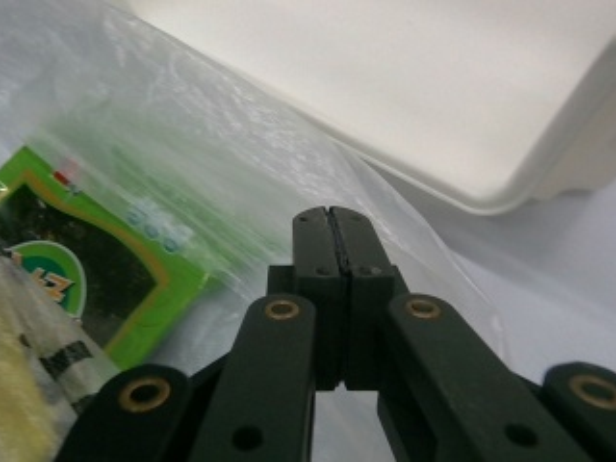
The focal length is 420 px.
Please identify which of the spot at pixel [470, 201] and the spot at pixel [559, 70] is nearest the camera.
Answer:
the spot at pixel [470, 201]
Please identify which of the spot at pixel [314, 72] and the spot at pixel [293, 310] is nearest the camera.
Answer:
the spot at pixel [293, 310]
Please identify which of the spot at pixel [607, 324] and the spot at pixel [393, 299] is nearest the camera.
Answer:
the spot at pixel [393, 299]
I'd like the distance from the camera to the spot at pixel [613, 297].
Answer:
around 0.142 metres
